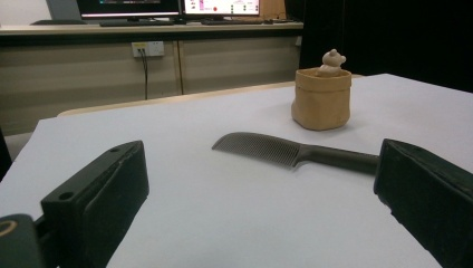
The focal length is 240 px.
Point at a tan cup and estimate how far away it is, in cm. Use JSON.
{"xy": [320, 104], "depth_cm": 33.0}
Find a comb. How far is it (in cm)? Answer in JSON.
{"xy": [277, 150], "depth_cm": 29.2}
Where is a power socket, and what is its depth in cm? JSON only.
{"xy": [153, 47], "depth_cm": 136.4}
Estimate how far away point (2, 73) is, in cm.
113.6
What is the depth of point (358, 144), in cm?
31.8
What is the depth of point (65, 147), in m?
0.305
